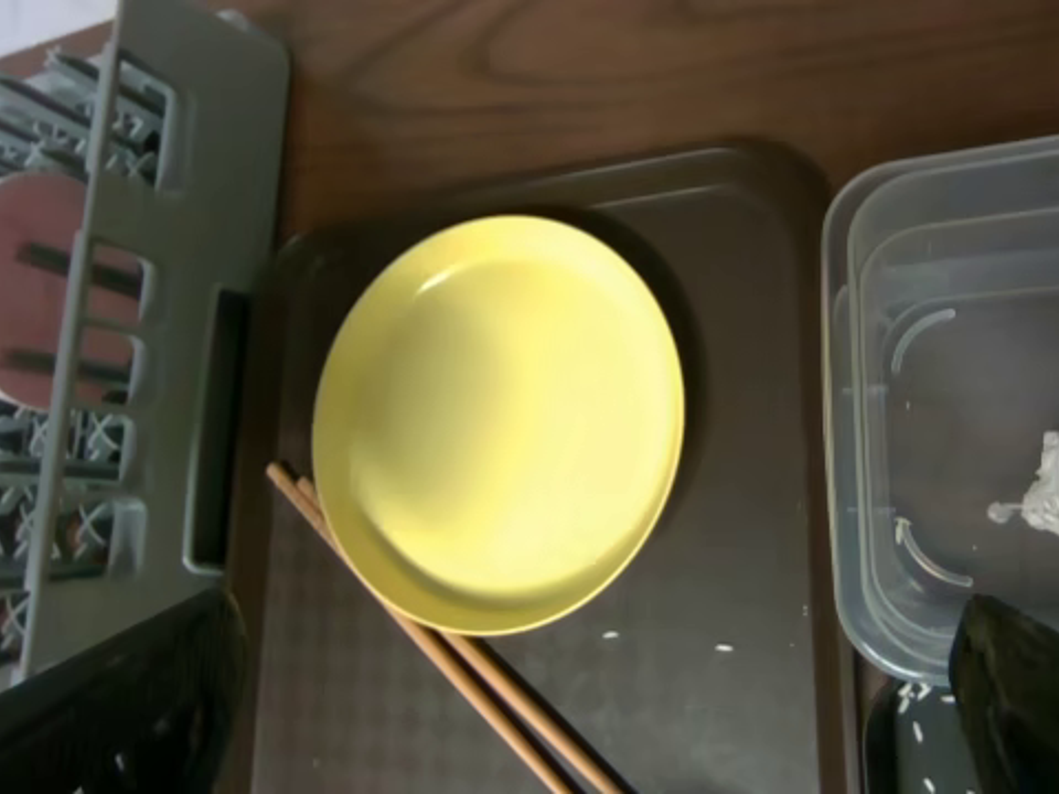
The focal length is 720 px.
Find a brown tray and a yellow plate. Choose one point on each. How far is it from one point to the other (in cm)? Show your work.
Brown tray: pixel (707, 720), depth: about 27.8 cm
Yellow plate: pixel (499, 426), depth: about 33.1 cm
Offset in the image plane: about 14.2 cm
Depth offset = 33.1 - 27.8 = 5.3 cm
Distance = sqrt(offset in the image plane^2 + depth offset^2) = sqrt(14.2^2 + 5.3^2) = 15.2 cm
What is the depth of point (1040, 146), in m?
0.175
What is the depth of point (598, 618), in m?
0.301
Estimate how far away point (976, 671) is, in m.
0.089
